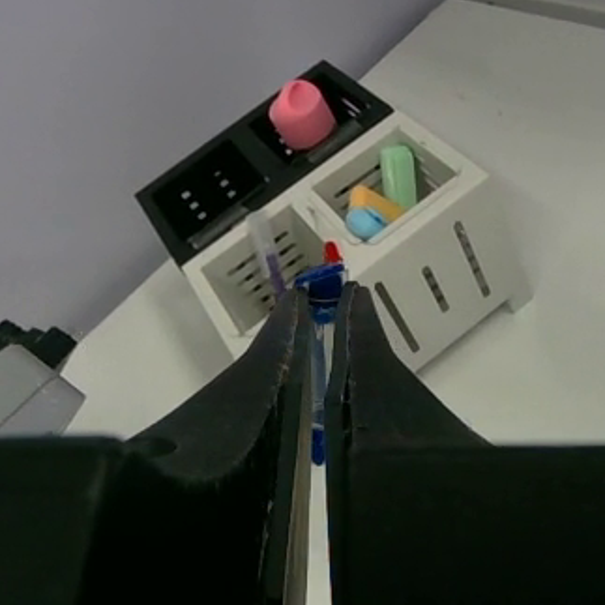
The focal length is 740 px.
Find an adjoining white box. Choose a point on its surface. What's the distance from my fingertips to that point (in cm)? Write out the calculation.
Where the fingertips would meet: at (330, 307), depth ≈ 14.9 cm
Adjoining white box: at (441, 266), depth ≈ 46.6 cm
Forward = object depth - fingertip depth = 46.6 - 14.9 = 31.7 cm
Right of the fingertips ≈ 5.9 cm
Down from the fingertips ≈ 1.6 cm
Total distance = √(forward² + right² + down²) = √(31.7² + 5.9² + 1.6²) = 32.3 cm
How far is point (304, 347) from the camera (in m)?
0.11
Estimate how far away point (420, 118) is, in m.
0.72
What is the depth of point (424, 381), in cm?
52.0
